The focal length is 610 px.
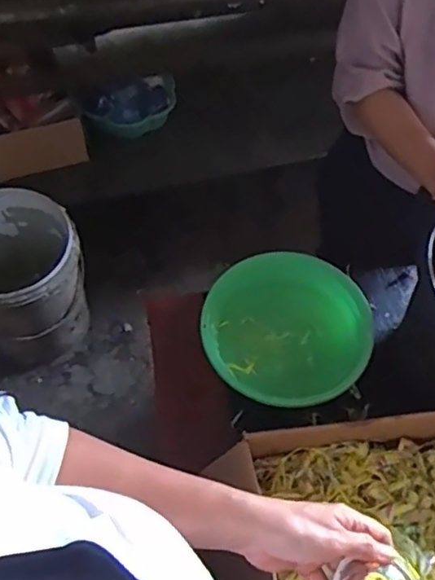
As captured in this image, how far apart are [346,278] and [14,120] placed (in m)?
0.98

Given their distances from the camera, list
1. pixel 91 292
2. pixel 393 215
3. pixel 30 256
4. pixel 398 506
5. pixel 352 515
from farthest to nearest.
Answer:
pixel 91 292, pixel 30 256, pixel 393 215, pixel 398 506, pixel 352 515

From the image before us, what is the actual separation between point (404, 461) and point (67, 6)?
997 mm

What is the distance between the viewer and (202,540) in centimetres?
47.1

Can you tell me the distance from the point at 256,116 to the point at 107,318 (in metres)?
0.67

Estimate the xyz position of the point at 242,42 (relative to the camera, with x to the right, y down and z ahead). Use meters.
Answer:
(0.059, -0.566, 1.439)

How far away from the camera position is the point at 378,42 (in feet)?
2.59

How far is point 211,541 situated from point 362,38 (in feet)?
2.12

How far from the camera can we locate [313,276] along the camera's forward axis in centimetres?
88.4

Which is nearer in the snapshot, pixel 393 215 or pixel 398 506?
pixel 398 506

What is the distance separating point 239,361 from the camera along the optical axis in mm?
856

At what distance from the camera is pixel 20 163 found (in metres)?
1.51

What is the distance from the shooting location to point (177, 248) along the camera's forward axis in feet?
5.68

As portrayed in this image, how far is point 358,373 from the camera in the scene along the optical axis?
795 mm

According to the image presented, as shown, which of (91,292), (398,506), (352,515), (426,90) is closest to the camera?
(352,515)

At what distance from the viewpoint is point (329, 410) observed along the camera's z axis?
0.86 metres

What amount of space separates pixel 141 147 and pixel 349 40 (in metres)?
0.88

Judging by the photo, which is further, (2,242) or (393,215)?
(2,242)

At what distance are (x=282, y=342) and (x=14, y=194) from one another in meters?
0.87

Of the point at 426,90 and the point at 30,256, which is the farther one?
the point at 30,256

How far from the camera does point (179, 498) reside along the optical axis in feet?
1.59

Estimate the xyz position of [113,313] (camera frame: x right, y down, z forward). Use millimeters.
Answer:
(-286, 68, 1690)

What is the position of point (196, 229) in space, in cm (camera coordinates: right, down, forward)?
(-5.6, -16.6, 172.5)
